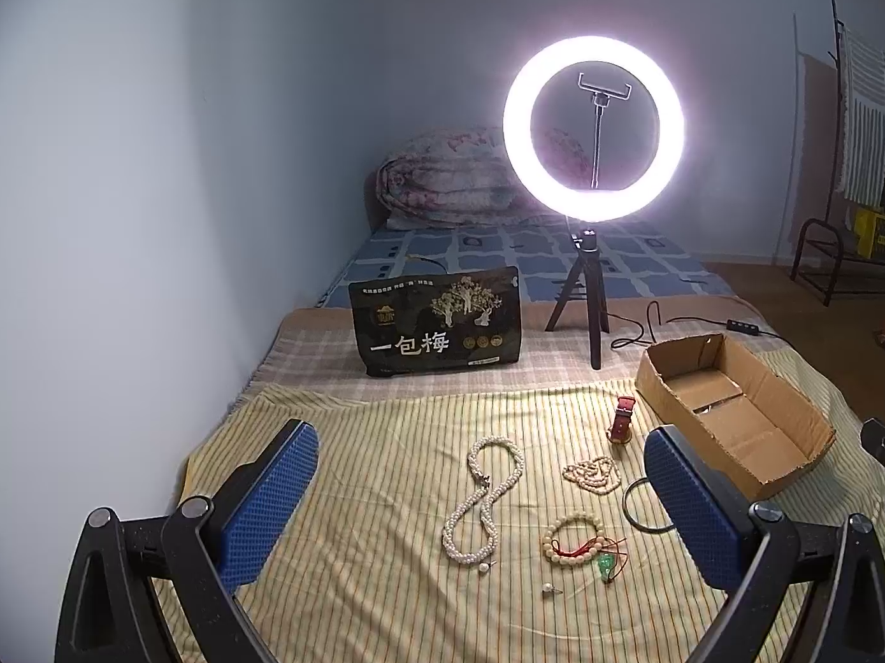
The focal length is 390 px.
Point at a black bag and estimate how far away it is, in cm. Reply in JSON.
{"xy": [436, 329], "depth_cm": 55.0}
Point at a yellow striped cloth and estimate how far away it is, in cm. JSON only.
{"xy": [362, 600], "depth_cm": 26.3}
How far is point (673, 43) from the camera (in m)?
1.35
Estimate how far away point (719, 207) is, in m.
1.75
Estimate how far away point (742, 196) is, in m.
1.71
